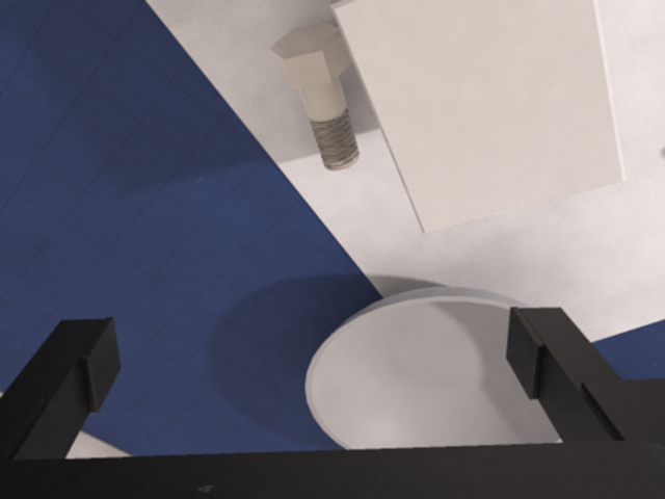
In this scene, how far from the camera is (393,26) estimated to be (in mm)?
169

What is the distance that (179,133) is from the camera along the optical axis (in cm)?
28.6

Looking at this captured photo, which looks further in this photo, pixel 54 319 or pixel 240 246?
pixel 54 319

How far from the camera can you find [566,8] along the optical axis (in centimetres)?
16.2

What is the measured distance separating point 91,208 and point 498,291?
0.669 feet

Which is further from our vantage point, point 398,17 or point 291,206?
point 291,206

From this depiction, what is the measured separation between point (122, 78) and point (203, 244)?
9.1 cm

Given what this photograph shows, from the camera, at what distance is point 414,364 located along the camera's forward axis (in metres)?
0.36

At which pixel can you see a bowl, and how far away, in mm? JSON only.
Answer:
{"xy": [424, 375], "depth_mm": 369}

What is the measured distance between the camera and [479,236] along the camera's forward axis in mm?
307

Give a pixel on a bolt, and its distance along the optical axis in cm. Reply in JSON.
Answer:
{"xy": [319, 83], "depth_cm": 23.7}

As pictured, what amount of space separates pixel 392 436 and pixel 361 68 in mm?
254

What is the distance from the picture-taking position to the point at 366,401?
37.0cm

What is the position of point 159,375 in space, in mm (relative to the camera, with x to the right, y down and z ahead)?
(-105, 76, 397)

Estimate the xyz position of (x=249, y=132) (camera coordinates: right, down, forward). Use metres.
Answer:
(-0.036, -0.050, 0.283)

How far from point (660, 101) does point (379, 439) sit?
8.92 inches

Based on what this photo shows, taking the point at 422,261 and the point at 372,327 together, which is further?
the point at 372,327

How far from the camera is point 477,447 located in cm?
8.6

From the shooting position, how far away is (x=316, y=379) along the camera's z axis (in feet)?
1.10
